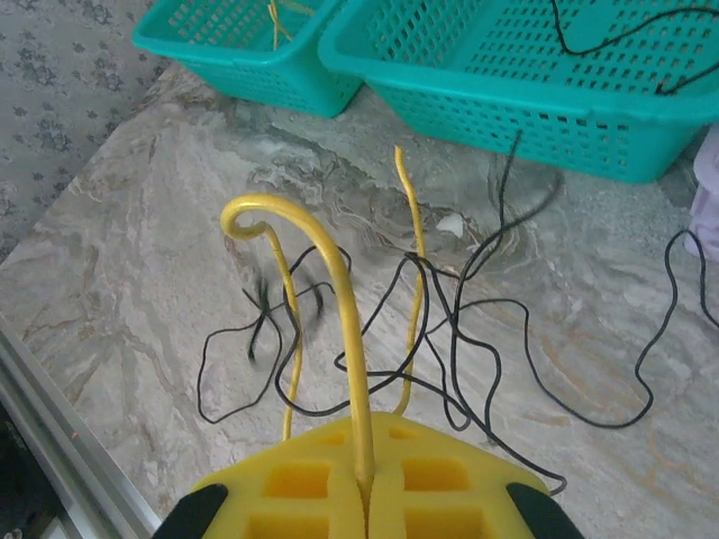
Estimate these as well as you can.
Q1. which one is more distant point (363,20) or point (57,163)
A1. point (57,163)

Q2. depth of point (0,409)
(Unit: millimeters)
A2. about 427 millimetres

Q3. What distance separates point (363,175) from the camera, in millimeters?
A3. about 385 millimetres

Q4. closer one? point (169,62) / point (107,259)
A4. point (107,259)

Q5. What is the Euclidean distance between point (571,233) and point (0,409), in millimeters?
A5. about 537 millimetres

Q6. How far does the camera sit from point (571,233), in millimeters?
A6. about 289 millimetres

